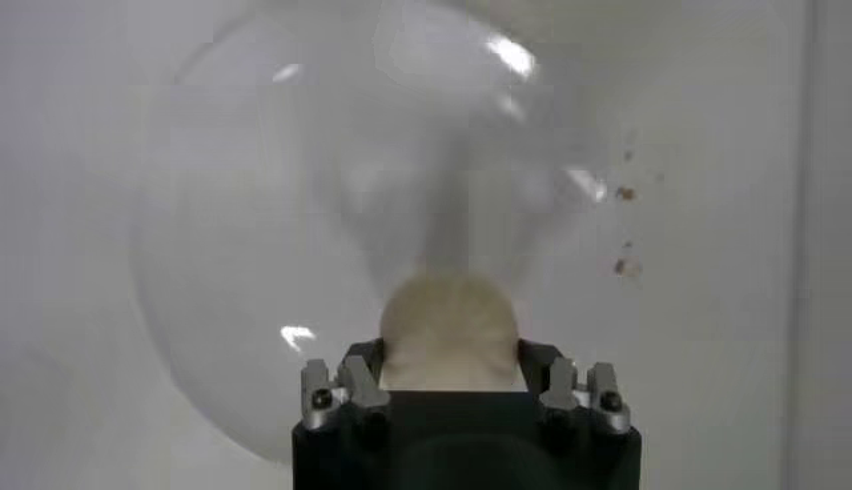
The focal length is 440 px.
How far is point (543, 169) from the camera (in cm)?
34.4
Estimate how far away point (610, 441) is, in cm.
14.2
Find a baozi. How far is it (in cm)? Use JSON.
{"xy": [449, 330], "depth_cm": 22.3}
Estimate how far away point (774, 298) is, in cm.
38.4
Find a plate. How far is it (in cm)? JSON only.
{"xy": [268, 239], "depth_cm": 31.4}
